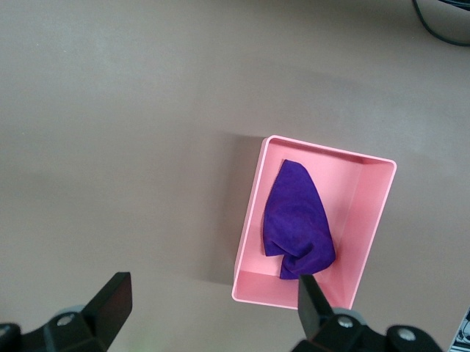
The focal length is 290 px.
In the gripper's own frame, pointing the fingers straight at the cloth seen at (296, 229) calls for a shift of 14 centimetres right and 10 centimetres down.
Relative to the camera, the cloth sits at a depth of 59 centimetres.
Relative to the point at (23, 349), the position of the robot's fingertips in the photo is higher.
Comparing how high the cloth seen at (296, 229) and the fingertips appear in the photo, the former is higher.
